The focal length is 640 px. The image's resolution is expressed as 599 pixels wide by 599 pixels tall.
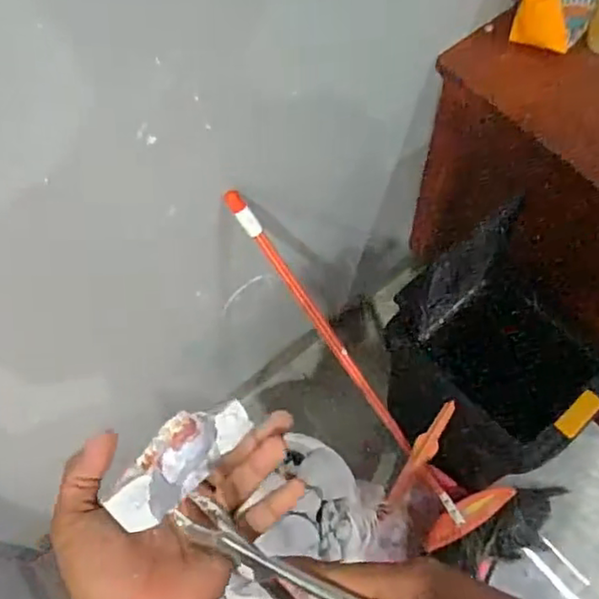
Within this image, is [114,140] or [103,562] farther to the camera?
[114,140]

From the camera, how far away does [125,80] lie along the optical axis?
705 mm

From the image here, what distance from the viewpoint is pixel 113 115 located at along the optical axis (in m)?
0.72

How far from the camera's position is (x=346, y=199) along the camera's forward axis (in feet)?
3.75

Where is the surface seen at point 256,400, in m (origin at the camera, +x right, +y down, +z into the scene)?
(-0.098, 0.236, 1.478)

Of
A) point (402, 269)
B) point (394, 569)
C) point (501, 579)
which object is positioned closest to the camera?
point (394, 569)

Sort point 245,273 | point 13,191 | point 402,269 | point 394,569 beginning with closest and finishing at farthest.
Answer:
1. point 394,569
2. point 13,191
3. point 245,273
4. point 402,269

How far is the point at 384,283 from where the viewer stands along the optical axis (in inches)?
59.31

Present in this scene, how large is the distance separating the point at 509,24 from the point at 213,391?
0.81 meters

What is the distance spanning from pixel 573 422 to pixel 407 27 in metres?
0.68

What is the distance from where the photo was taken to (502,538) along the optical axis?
4.278ft

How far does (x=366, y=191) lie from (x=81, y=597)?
90.4cm

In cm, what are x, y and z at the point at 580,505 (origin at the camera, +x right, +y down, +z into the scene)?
(63.3, 46.6, 140.1)

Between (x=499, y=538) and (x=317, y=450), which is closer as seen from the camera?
(x=317, y=450)

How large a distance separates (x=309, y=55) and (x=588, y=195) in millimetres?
483

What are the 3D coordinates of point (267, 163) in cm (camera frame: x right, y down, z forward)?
(-5.1, -22.4, 106.8)

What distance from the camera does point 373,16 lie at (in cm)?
98.1

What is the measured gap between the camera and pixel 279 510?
37.2 centimetres

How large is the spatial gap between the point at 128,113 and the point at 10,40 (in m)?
0.13

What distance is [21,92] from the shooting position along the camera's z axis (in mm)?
679

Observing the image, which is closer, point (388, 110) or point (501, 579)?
point (388, 110)

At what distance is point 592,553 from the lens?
137.7cm

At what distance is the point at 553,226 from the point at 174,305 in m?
0.63
